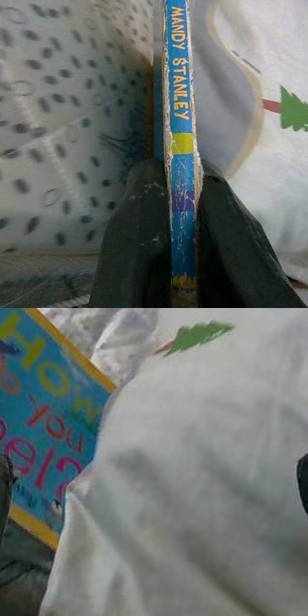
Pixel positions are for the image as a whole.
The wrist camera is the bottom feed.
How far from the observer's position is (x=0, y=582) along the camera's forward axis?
280 millimetres

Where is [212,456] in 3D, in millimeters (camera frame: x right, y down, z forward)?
(31, -3, 238)

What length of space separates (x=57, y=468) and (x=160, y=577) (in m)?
0.106

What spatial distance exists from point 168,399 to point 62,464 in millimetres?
97

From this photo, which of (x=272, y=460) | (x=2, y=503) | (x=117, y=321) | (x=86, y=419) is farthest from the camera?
(x=117, y=321)

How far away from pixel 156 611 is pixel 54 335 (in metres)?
0.222

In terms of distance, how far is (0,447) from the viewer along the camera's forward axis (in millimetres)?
273

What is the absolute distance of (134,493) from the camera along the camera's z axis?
254mm

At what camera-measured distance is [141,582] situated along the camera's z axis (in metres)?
0.255

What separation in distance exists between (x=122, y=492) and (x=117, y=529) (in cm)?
2.3

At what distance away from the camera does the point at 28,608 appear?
28.2 cm

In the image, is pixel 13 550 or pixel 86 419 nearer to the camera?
pixel 13 550

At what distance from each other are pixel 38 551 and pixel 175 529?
0.094 m

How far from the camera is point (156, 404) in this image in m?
0.260

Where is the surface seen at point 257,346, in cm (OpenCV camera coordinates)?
(6.0, -6.8, 25.9)

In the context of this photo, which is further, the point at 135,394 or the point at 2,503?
the point at 135,394

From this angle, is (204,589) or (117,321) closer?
(204,589)

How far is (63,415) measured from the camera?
328mm

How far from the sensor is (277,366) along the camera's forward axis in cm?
24.7

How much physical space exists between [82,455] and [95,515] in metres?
0.069

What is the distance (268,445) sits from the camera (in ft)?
0.761

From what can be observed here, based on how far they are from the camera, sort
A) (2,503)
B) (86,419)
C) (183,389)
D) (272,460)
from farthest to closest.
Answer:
(86,419), (183,389), (272,460), (2,503)

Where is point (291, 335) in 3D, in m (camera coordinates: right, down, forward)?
(0.079, -0.073, 0.257)
